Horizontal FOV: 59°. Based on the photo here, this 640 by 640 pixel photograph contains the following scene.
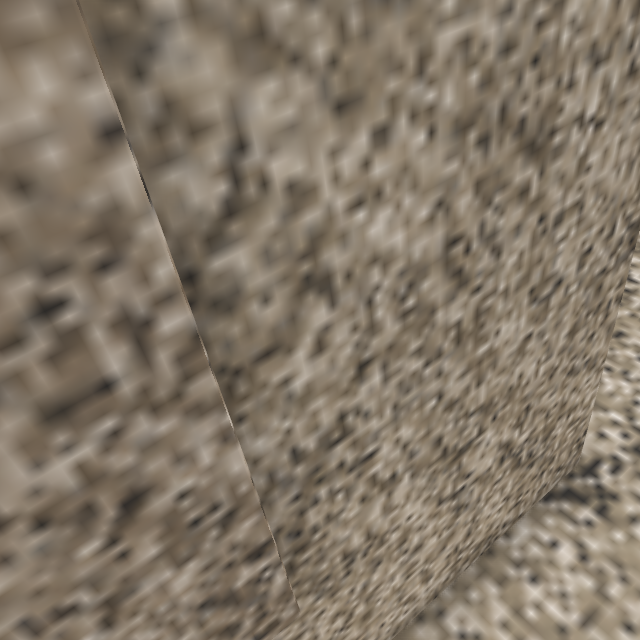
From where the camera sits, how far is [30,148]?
11.4cm

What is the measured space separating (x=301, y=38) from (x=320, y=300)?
9.0 centimetres

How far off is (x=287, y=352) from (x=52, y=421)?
9.0 cm

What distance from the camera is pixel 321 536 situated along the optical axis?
294 millimetres

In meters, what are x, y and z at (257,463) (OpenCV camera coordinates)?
(-0.026, 0.059, 0.234)

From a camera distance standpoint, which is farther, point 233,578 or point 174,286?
point 233,578

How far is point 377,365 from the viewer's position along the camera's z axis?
254 mm

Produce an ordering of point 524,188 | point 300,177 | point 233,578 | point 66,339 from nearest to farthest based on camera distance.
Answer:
point 66,339
point 300,177
point 233,578
point 524,188

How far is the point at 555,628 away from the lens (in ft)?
1.392

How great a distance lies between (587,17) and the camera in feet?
0.762

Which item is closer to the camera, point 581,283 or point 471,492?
point 581,283

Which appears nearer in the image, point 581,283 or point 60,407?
point 60,407

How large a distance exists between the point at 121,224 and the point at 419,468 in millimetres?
246

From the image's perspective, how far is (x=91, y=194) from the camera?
4.93 inches

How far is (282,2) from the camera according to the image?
151 mm

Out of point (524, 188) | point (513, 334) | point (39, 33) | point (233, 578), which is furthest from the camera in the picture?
point (513, 334)

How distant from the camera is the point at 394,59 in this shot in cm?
18.2

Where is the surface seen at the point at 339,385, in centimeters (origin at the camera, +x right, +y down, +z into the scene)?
(0.8, 2.8, 24.4)

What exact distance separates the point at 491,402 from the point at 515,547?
0.199 metres

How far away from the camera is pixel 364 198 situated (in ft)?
0.663

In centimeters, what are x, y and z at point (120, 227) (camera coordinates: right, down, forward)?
(-4.7, -2.2, 13.3)

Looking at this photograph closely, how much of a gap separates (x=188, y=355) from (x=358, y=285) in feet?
0.271

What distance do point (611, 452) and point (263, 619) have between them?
405 millimetres
